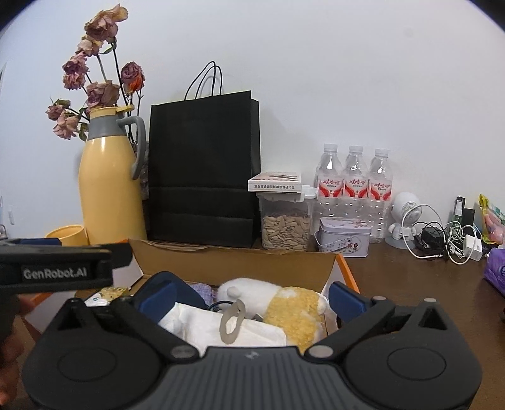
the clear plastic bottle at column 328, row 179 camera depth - 48.7 centimeters.
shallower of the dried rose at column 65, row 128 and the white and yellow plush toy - The white and yellow plush toy.
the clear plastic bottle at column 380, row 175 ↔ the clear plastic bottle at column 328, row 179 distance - 13.0 centimeters.
